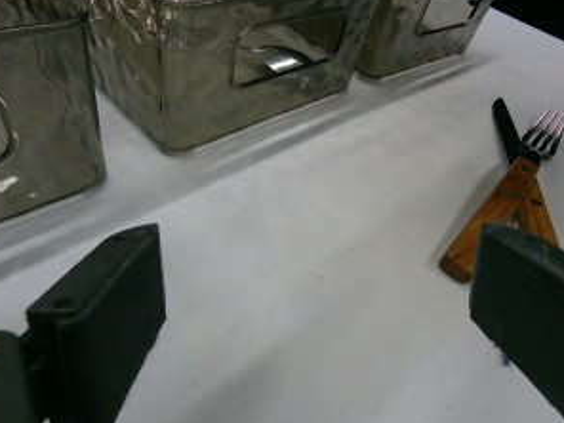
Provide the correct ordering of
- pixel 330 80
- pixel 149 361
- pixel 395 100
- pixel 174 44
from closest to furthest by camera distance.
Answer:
pixel 149 361 → pixel 174 44 → pixel 330 80 → pixel 395 100

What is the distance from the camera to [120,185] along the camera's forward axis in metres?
0.195

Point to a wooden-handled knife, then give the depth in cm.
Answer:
[505, 193], 21.6 cm

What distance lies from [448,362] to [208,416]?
94 millimetres

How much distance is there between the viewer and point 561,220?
23.9 cm

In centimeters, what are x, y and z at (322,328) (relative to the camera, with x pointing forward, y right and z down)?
(16.2, 1.6, 4.6)

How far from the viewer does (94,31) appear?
0.698ft

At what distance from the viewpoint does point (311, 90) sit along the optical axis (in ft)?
0.857

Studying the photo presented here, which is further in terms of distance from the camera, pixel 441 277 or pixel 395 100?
pixel 395 100

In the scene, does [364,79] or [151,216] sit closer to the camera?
[151,216]

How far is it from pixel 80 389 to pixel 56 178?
131 mm

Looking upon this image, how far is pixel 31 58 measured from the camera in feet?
0.444

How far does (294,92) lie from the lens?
249 millimetres

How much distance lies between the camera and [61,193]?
0.179 m

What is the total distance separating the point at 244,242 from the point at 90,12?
13.9 cm

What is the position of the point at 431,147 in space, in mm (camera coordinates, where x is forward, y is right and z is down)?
(267, 97, -41)

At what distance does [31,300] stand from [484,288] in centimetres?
14.9

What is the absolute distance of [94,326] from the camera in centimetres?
6.5
